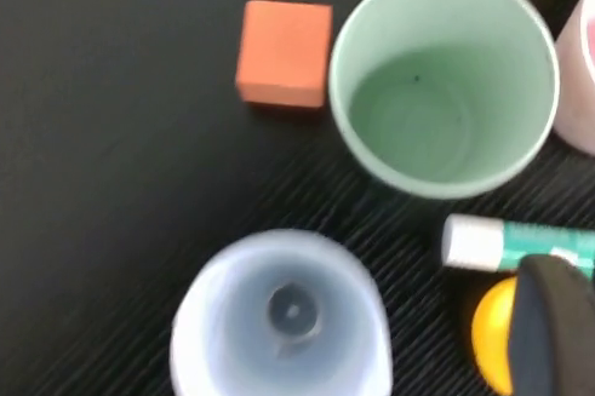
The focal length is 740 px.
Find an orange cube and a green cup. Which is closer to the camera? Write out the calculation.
Orange cube: at (285, 50), depth: about 30.1 cm
Green cup: at (440, 96), depth: about 33.9 cm
Compare the depths: 30.1 < 33.9
Closer to the camera: orange cube
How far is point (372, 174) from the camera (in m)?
0.332
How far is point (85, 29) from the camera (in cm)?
36.2
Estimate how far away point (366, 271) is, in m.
0.321
